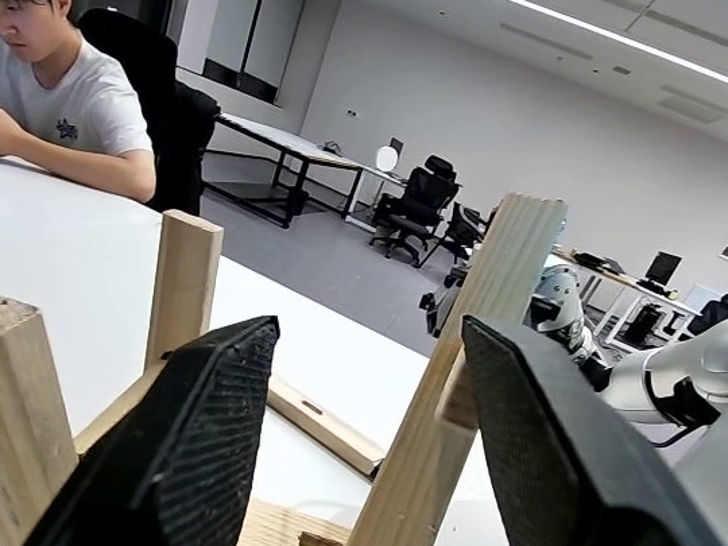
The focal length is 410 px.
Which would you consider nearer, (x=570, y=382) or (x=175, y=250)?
(x=570, y=382)

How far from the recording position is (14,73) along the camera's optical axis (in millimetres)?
926

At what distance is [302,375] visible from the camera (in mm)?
554

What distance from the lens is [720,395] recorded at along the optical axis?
1.063 feet

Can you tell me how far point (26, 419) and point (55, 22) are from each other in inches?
41.58

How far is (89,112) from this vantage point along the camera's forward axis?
94.5 centimetres

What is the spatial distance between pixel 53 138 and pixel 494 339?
1207mm

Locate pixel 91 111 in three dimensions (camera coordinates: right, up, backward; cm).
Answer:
(-61.9, 36.5, -94.4)

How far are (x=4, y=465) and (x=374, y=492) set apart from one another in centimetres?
13.4

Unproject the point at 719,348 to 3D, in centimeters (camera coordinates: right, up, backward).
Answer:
(29.3, -6.3, -33.8)

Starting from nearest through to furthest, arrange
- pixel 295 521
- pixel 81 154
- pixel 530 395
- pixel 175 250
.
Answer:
pixel 530 395
pixel 175 250
pixel 295 521
pixel 81 154

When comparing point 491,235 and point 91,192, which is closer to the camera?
point 491,235

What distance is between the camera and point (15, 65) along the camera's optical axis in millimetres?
922

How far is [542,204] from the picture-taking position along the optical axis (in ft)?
0.500

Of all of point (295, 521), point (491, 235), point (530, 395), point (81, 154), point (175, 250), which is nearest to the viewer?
point (530, 395)

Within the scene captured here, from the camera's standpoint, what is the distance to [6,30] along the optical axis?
0.815m

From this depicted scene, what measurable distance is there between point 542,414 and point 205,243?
0.810 ft

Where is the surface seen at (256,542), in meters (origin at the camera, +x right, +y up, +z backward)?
(-0.083, -0.207, -0.301)

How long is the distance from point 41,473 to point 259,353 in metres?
0.129

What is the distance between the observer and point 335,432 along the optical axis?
454 mm

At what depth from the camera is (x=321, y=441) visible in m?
0.453

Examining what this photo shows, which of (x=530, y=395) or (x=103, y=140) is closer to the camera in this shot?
(x=530, y=395)

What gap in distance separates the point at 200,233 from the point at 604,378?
1.321 ft
